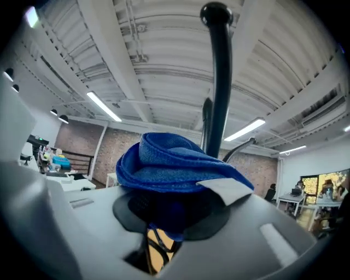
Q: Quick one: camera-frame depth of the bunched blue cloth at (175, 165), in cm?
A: 7.6 cm.
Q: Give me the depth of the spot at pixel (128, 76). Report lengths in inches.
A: 41.3 in.
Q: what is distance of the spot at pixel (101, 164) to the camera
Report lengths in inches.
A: 93.6 in.
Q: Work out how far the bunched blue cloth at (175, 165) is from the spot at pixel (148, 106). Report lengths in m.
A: 2.326 m.
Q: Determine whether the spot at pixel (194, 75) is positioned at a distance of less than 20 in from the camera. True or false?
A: False.
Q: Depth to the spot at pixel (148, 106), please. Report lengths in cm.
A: 212.0 cm.
